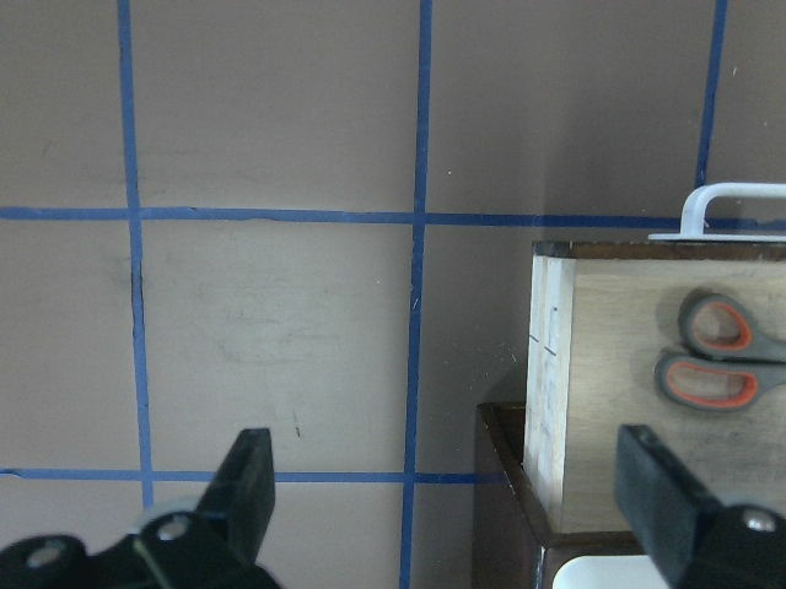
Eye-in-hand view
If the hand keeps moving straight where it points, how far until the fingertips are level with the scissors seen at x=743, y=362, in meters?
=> Approximately 0.223 meters.
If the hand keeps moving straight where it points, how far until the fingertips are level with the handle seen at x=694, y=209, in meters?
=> Approximately 0.199 meters.
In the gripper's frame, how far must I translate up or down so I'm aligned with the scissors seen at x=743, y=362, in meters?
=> It's 0.054 meters down in the gripper's frame.
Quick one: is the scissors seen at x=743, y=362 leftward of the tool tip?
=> No
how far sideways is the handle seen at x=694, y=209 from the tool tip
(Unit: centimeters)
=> It comes to 15.7 centimeters right.
